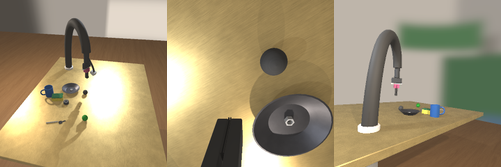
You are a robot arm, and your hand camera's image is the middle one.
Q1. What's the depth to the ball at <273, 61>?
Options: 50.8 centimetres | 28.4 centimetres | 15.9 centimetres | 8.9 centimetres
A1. 15.9 centimetres

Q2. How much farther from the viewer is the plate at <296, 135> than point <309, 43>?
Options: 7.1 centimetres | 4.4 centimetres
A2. 7.1 centimetres

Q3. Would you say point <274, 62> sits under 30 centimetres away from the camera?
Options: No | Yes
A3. Yes

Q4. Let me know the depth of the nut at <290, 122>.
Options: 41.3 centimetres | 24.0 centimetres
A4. 24.0 centimetres

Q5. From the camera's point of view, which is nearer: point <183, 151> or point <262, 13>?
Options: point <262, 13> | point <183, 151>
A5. point <262, 13>

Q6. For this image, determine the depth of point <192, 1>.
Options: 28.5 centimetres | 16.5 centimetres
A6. 16.5 centimetres

